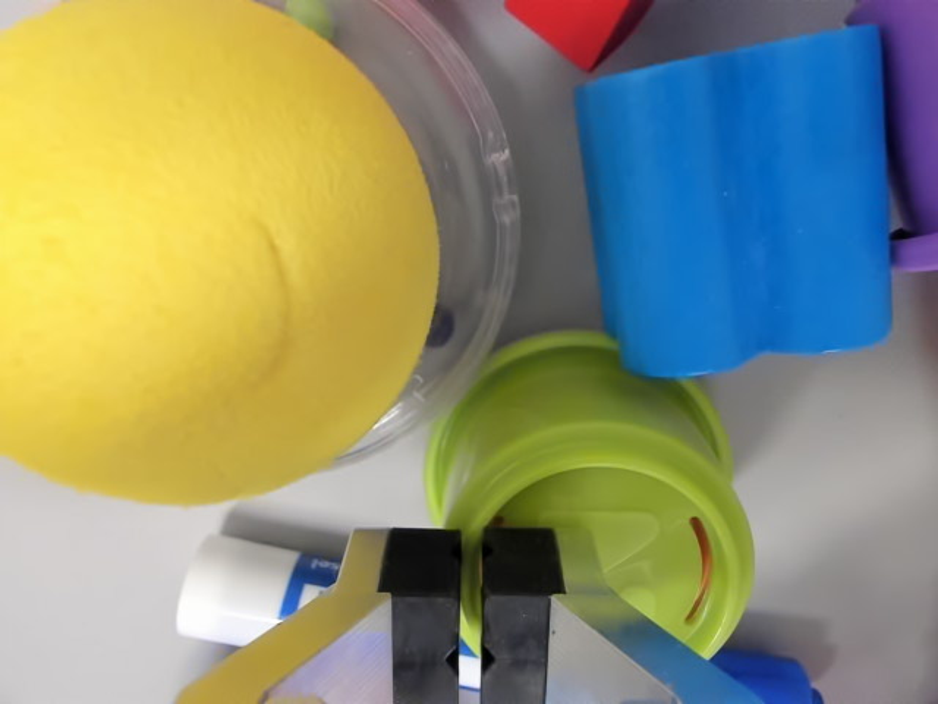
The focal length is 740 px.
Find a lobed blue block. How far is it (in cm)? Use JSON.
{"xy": [740, 198], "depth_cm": 9.7}
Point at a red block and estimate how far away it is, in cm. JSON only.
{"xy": [578, 22], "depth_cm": 9.8}
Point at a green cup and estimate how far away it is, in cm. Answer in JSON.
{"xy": [588, 470], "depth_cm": 10.6}
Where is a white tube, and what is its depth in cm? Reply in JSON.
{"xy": [241, 587], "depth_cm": 12.9}
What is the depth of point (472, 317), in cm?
12.4
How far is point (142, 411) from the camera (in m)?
0.076
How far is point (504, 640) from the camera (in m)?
0.093
